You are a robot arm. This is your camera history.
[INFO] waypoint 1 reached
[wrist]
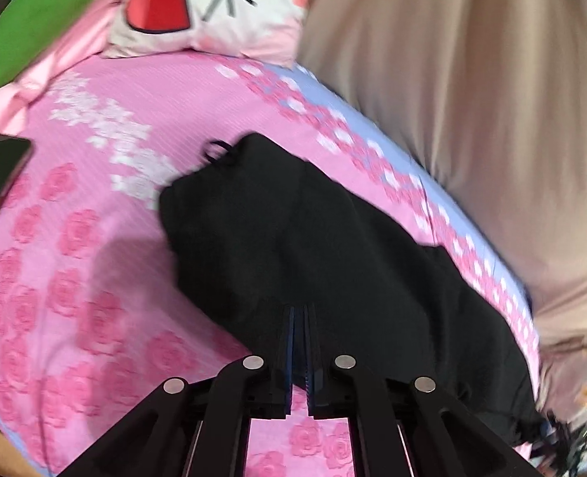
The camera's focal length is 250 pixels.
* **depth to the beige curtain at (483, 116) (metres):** 0.32
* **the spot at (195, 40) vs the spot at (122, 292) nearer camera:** spot at (122, 292)
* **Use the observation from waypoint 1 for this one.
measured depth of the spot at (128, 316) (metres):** 0.13
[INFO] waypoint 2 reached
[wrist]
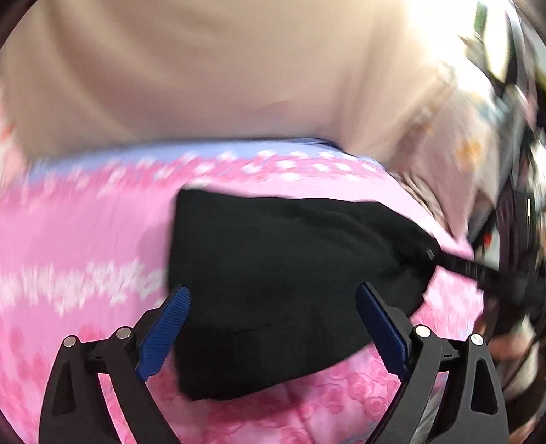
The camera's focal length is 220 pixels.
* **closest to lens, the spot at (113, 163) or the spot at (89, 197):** spot at (89, 197)
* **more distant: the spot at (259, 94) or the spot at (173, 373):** spot at (259, 94)
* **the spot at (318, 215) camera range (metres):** 0.25
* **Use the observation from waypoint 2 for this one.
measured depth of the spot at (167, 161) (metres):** 0.43
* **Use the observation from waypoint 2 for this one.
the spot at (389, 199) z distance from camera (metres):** 0.53
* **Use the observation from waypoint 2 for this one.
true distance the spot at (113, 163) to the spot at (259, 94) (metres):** 0.37
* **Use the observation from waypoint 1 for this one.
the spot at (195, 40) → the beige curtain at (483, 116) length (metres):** 0.50
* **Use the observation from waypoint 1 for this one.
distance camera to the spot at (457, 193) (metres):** 0.50
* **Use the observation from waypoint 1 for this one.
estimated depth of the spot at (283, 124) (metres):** 0.32
